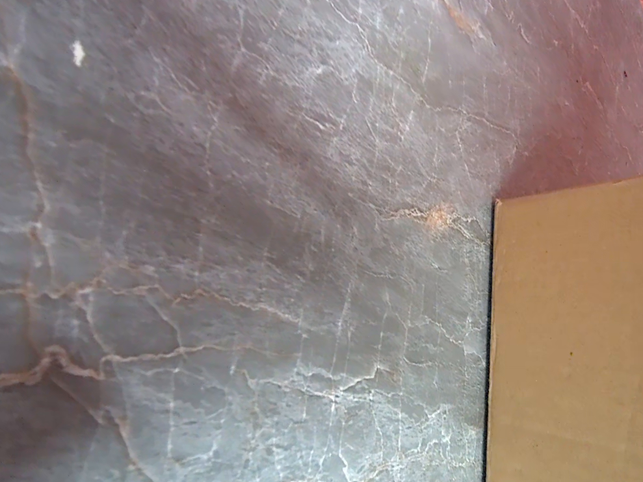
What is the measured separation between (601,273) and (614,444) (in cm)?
6.6

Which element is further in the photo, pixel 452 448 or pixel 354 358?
pixel 452 448

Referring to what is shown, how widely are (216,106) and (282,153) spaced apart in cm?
2.5

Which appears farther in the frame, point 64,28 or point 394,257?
point 394,257

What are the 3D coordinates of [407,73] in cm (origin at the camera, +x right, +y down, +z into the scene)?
(4.1, -7.0, 20.0)

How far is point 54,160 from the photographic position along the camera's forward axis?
123 millimetres

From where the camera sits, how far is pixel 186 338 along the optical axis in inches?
5.36

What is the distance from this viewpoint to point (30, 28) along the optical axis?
0.406ft

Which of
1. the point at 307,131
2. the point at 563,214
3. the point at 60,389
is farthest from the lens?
the point at 563,214

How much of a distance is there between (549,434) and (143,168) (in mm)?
182

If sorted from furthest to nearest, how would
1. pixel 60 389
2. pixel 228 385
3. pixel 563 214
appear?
pixel 563 214 → pixel 228 385 → pixel 60 389

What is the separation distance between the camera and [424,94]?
0.205m

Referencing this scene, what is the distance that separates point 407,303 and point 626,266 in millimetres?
93

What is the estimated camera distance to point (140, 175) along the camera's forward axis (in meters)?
0.134

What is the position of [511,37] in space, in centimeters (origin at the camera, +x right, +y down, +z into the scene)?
(11.4, -11.3, 25.3)

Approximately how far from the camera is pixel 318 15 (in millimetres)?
174

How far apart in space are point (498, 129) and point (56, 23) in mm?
200

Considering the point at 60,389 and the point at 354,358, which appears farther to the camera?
the point at 354,358

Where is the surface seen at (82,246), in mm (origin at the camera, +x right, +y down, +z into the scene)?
(-59, 2, 125)

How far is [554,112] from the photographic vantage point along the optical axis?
280mm

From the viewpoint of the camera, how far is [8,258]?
0.116 metres

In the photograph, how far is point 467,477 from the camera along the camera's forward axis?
0.201 meters

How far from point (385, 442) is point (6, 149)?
0.149 meters
